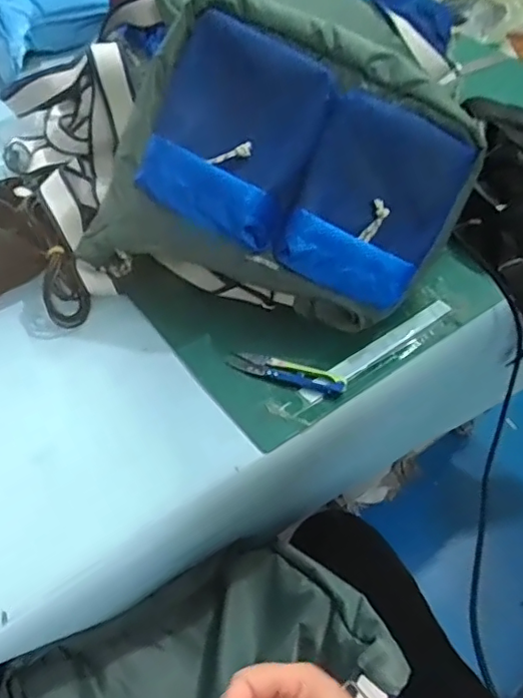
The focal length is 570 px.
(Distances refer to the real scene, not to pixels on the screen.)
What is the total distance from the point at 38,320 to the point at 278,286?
0.842 ft

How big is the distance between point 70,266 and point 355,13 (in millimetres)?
440

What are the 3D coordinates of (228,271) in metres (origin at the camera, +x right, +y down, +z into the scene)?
(-0.035, -0.081, 0.605)

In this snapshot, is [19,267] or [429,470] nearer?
[19,267]

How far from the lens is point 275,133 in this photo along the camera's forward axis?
1.801ft

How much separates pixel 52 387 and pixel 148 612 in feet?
0.848

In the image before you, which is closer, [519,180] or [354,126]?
[354,126]

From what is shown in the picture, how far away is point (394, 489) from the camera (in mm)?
1210

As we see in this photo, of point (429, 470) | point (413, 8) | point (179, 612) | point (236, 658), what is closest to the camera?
point (236, 658)

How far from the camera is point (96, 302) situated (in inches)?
24.23

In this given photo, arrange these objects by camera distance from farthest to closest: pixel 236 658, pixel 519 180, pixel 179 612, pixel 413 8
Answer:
pixel 413 8, pixel 519 180, pixel 179 612, pixel 236 658

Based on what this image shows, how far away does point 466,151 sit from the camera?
572 mm

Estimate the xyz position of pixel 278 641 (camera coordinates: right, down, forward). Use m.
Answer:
(0.016, 0.276, 0.518)

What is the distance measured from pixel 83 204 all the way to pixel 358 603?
1.705ft

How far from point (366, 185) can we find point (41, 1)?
2.317ft

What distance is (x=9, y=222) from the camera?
600 mm

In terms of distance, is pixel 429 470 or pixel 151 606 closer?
pixel 151 606

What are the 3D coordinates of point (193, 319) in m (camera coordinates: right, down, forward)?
(-0.073, -0.031, 0.608)

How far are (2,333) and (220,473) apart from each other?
277mm

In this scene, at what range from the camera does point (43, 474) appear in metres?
0.500

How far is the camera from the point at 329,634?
0.495 metres

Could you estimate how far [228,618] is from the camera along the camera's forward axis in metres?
0.566

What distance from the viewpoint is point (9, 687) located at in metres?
0.476
